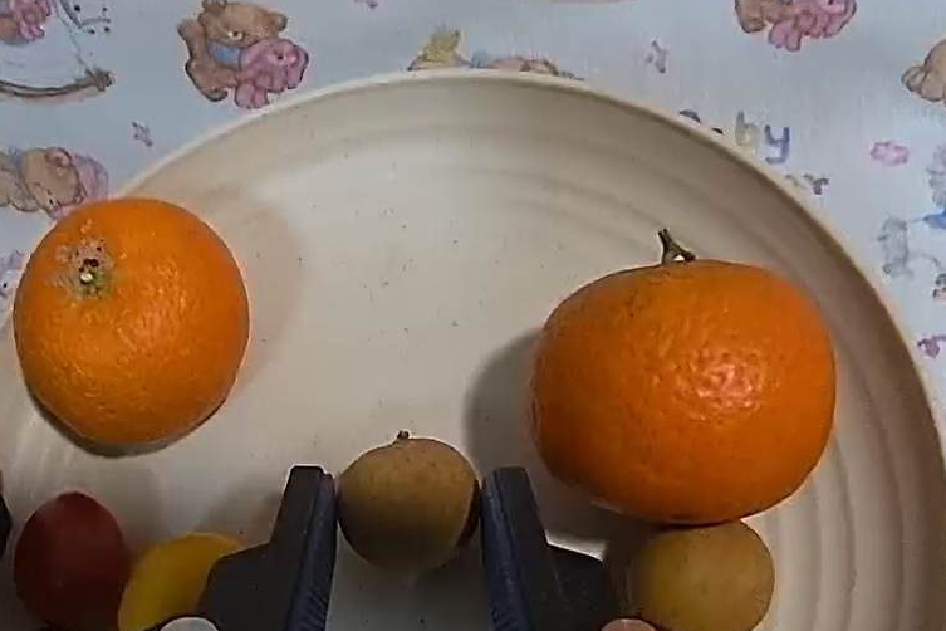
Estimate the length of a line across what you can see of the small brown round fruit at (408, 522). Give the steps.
Real span ~ 2.4 cm
Edges: (408, 433), (408, 575)
Apparent span = 575 - 433 = 142 px
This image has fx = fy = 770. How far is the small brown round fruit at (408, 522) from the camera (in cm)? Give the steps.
Distance from the camera = focal length * real span / apparent span = 770 * 2.4 / 142 = 13.0 cm
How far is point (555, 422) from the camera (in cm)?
11.1
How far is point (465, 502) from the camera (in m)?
0.121
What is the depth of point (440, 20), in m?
0.169
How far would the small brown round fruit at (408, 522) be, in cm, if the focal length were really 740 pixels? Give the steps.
Distance from the camera = focal length * real span / apparent span = 740 * 2.4 / 142 = 12.5 cm
